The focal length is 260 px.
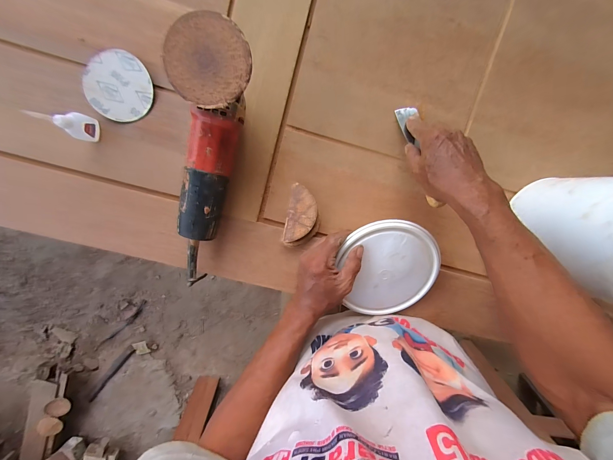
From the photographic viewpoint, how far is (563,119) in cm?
44.5

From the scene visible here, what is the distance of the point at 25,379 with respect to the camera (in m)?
1.27

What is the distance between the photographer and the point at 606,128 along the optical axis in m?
0.45

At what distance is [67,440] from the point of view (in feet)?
4.06

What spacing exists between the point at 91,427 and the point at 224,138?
1696 mm

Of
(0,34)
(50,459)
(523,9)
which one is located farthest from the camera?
(50,459)

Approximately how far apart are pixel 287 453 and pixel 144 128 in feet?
1.50

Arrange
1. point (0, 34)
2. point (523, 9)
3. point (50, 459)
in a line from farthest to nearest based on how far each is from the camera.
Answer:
point (50, 459), point (523, 9), point (0, 34)

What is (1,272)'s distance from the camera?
121.2 cm

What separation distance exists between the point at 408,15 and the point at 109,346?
1694mm

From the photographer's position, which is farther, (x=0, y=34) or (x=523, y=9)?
(x=523, y=9)

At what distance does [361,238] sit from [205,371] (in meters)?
1.30

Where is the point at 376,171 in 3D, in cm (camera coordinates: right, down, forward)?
(11.7, -9.9, 44.1)

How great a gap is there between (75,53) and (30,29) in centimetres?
6.3

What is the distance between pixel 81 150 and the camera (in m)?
0.40

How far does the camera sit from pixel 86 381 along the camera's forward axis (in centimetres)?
128.7

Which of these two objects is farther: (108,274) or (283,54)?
(108,274)

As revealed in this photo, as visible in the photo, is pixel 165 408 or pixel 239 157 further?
pixel 165 408

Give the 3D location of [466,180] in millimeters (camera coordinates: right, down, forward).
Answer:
(192, -59, 315)

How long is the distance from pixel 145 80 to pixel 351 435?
50.7 cm

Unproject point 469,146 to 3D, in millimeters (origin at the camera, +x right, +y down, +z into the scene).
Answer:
(208, -106, 337)

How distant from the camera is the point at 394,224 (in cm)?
39.3

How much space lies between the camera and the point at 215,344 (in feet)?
4.26
